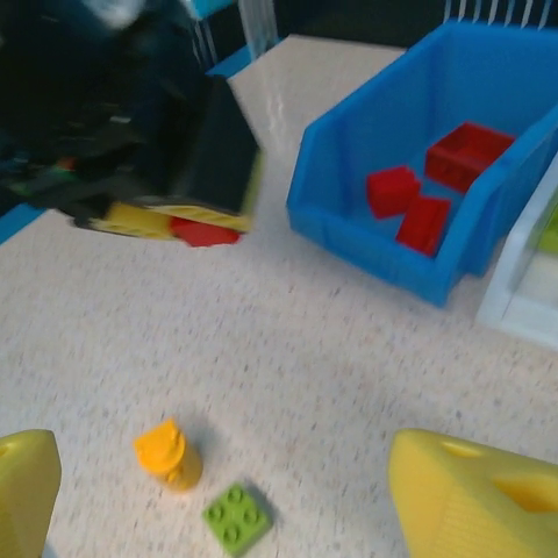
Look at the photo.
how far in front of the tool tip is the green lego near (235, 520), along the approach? 12 cm.
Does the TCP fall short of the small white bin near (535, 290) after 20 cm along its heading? Yes.
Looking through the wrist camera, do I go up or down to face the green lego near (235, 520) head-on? Down.
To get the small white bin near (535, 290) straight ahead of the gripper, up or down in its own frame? Down.
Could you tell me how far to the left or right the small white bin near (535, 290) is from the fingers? Right 25 cm.
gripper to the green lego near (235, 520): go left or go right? Right.
